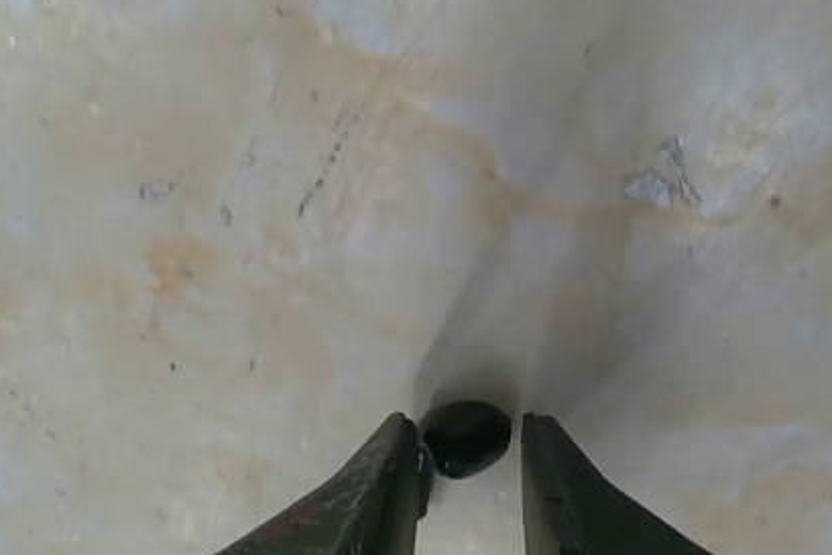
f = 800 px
How far does the black earbud sit from the gripper fingertips? In cm, please. Just the number. Answer: 0.4
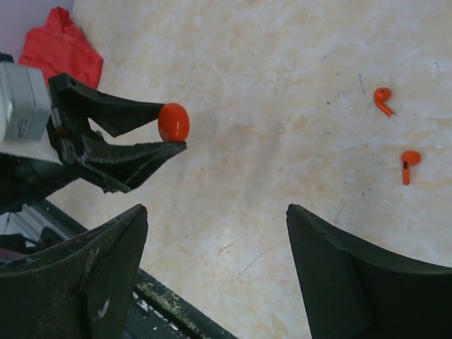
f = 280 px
How far does the case sit from the gripper fingertips? In cm, please. Just the number. Answer: 17.6
